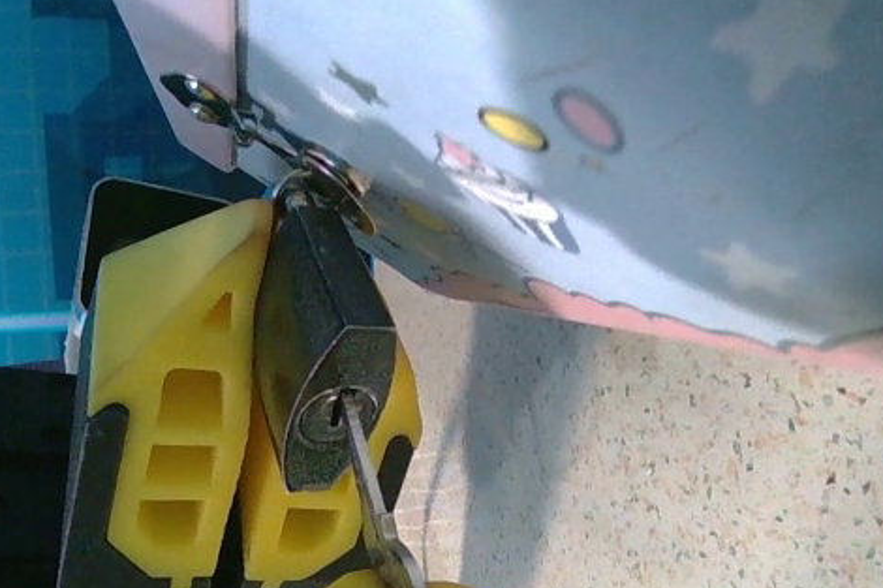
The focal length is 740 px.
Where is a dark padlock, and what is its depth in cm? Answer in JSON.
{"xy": [322, 320], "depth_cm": 9.6}
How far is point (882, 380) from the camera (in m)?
0.141
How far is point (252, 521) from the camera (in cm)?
12.8
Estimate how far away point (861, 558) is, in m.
0.149
